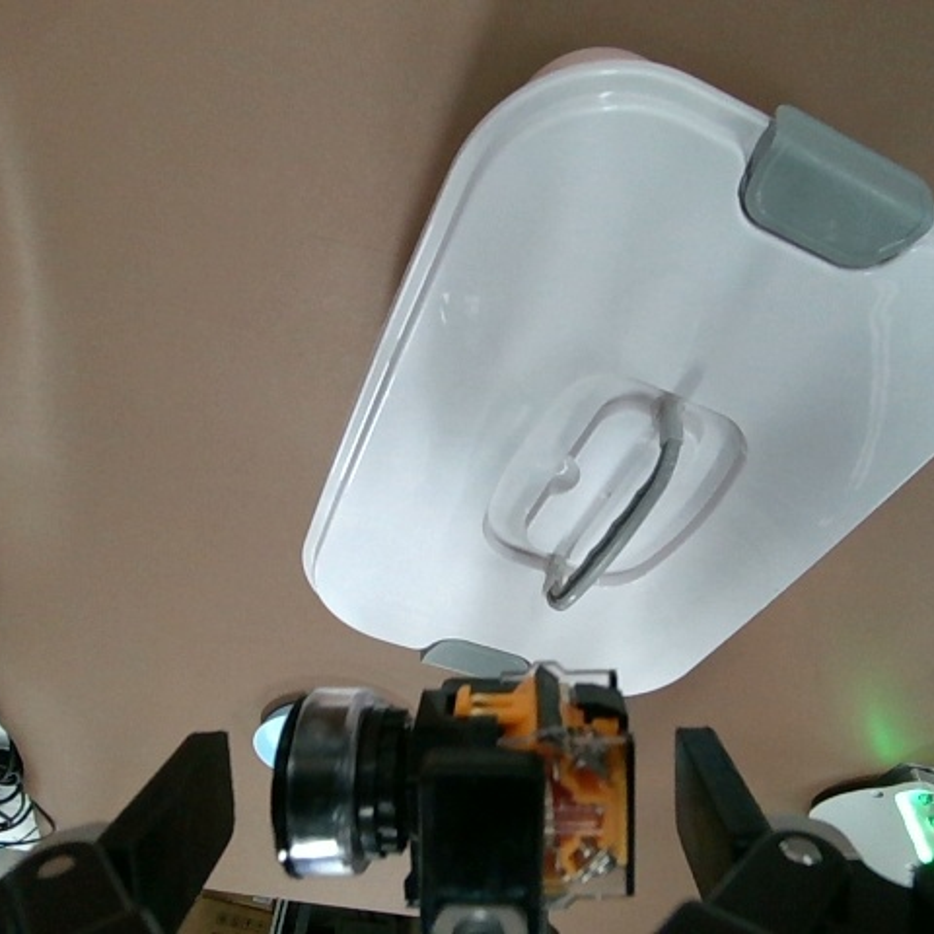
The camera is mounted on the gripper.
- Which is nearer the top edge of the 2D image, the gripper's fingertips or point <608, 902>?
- The gripper's fingertips
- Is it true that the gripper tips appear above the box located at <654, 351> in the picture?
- No
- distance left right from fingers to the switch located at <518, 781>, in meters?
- Right by 0.014m
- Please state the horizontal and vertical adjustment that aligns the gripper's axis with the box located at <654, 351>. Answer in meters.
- Right by 0.071m and up by 0.090m
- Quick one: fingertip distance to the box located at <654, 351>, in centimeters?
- 18.1cm
